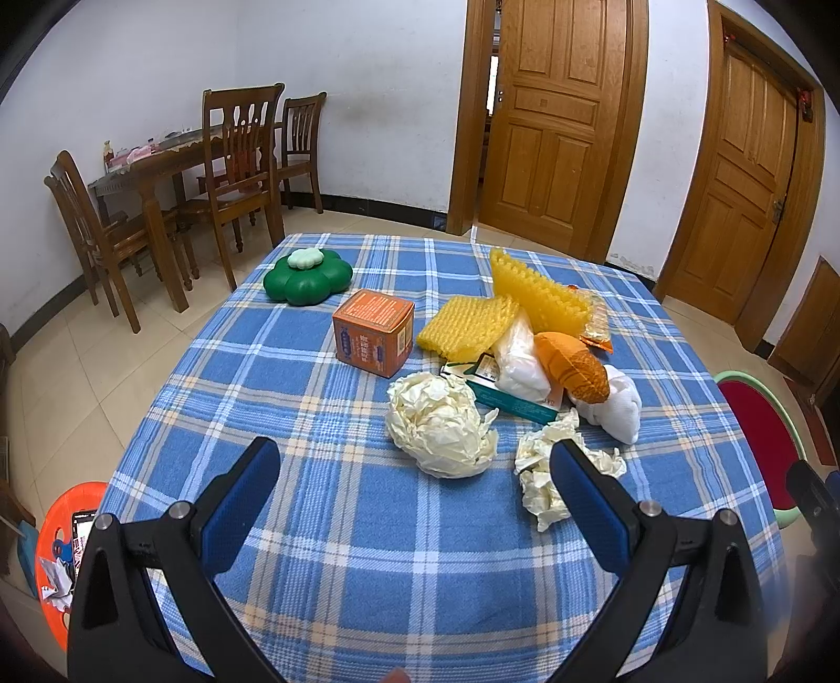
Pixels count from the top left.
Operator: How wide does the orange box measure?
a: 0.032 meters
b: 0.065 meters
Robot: b
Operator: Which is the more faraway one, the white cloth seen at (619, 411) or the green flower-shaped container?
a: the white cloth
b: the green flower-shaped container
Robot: b
